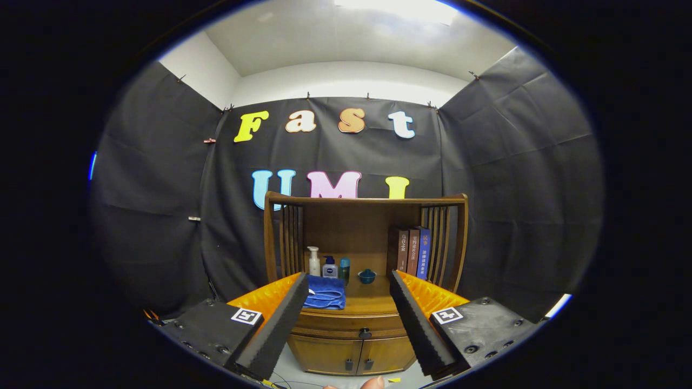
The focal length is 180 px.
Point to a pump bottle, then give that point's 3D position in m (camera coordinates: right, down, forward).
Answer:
(313, 262), at (-0.139, 0.266, 0.634)

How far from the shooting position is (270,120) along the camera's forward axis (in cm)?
116.5

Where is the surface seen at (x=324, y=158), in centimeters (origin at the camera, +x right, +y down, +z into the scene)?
(-16.9, -33.2, 113.2)

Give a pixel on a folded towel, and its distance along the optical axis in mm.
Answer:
[326, 292], 481 mm

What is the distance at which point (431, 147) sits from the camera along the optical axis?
117.4 centimetres

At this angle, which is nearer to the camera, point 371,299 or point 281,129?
point 371,299

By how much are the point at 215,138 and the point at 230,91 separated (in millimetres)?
869

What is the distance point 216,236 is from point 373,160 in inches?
51.44

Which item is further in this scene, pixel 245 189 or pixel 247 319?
pixel 245 189

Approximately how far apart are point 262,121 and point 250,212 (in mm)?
832

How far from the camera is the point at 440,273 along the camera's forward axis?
50.2cm

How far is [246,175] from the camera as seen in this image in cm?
108.7

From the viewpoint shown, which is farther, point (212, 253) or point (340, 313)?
point (212, 253)

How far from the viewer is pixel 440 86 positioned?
1323 millimetres

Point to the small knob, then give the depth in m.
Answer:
[365,334], 0.369 m

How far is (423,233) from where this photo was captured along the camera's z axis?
0.598 metres

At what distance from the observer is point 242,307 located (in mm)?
71

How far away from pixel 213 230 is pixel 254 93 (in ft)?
4.906

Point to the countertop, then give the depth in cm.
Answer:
(373, 300), 51.6 cm

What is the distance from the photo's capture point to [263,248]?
103.0cm

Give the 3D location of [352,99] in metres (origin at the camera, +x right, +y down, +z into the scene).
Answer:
(0.022, -0.979, 1.241)

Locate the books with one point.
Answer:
(413, 252)

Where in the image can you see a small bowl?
(366, 278)
